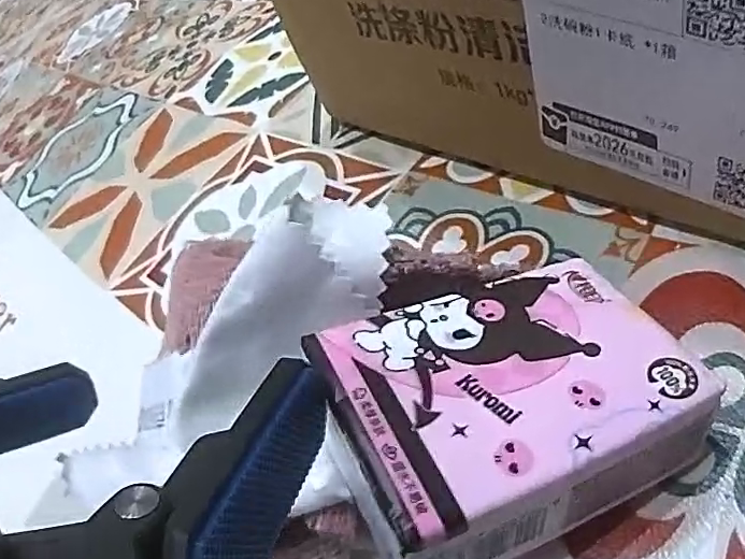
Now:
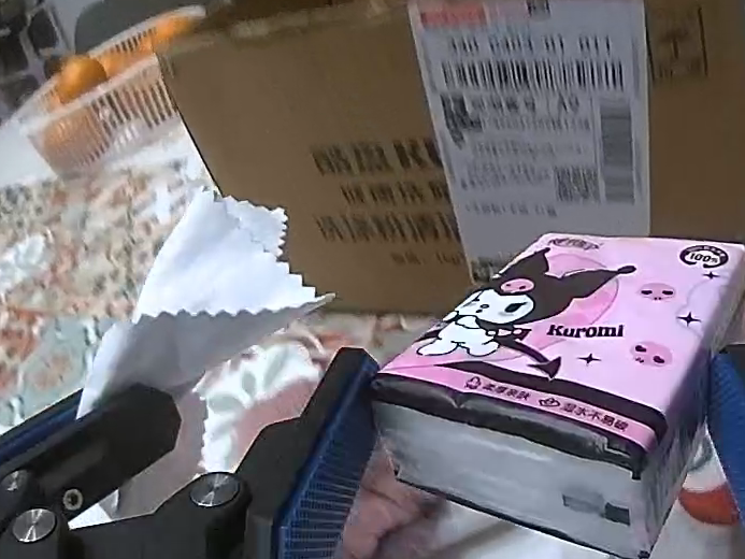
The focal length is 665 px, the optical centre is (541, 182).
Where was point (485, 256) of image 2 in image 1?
[563, 103]
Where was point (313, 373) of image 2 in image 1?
[320, 209]
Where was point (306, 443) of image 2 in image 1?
on the gripper
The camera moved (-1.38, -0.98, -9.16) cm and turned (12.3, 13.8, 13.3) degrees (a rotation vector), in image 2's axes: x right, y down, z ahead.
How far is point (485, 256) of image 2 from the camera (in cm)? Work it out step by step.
In image 1: (563, 103)
Lens distortion: small
Corrected for the turn = (563, 103) rotated by (-12.3, -13.8, -13.3) degrees = (399, 262)
Shift in x = 399 − 485 = -86 px
Pixels from centre = 399 − 541 = -142 px
Depth = (focal length × move right − pixels from centre × move ahead) ÷ shift = (665 × (-1.38) − (-142) × (-9.16)) ÷ (-86) = (-917.7 − 1300.72) ÷ (-86) = -2218.42 ÷ (-86) = 25.8 cm
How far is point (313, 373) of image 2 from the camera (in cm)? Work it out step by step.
In image 1: (320, 209)
Lens distortion: too large to triangulate
Depth by eye ≈ 28.3 cm
